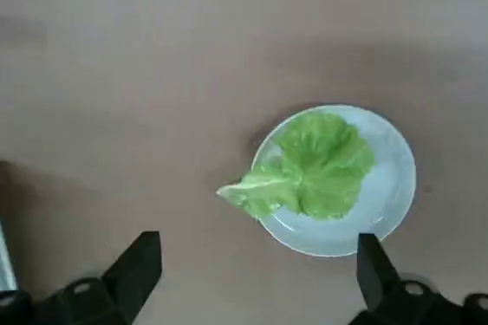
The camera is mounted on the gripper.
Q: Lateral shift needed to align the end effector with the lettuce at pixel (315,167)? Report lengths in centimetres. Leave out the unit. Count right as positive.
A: 4.4
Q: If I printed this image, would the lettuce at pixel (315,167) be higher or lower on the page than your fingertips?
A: higher
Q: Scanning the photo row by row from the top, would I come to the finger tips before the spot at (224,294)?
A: yes
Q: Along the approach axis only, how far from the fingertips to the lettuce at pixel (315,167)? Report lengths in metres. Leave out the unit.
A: 0.206
